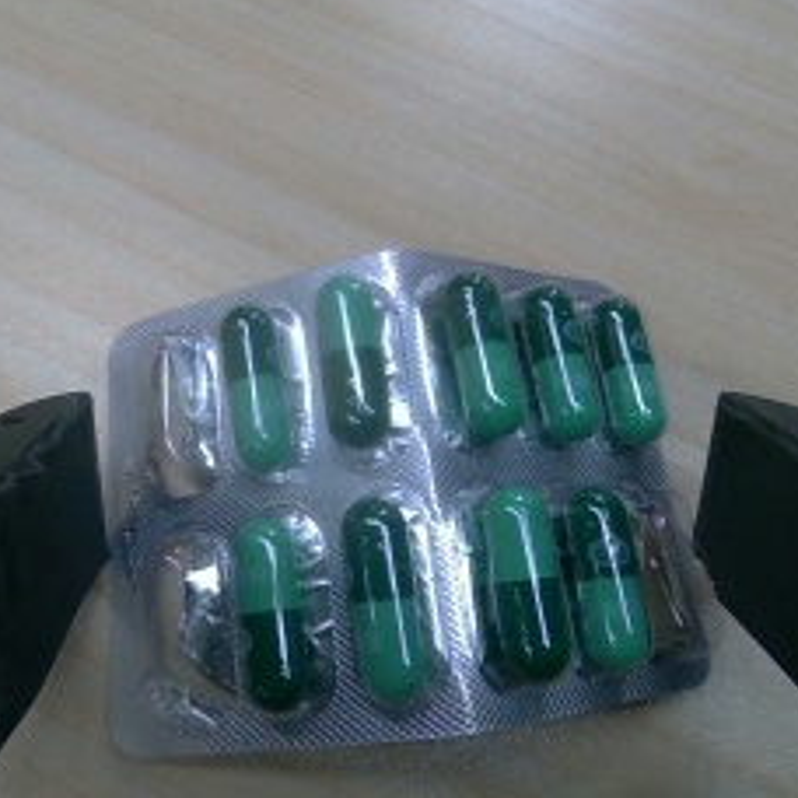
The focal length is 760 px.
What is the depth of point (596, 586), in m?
0.088
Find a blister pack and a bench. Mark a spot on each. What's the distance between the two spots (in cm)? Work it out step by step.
Blister pack: pixel (404, 540), depth ≈ 8.6 cm
Bench: pixel (645, 138), depth ≈ 12.9 cm
Gap across the image ≈ 7.5 cm
Depth gap = 12.9 - 8.6 = 4.3 cm
Total distance = √(gap across the image² + depth gap²) = √(7.5² + 4.3²) = 8.6 cm
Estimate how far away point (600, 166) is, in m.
0.127
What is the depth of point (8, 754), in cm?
9.3
